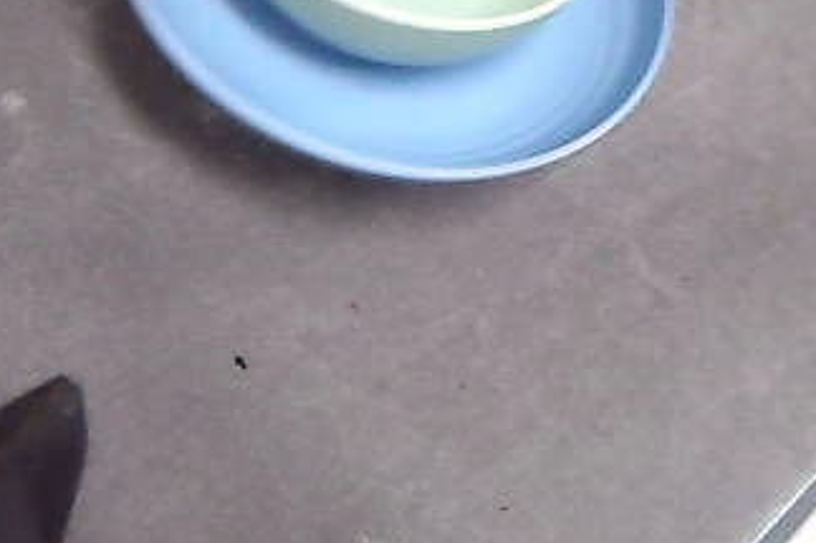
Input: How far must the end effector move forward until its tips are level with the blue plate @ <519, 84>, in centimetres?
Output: 32.4 cm
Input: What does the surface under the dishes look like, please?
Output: A flat, mottled grey-brown surface
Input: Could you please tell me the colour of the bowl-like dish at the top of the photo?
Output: Pale green
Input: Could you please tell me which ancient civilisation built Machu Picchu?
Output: The Inca
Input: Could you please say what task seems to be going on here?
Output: Possibly handling or stacking dishes
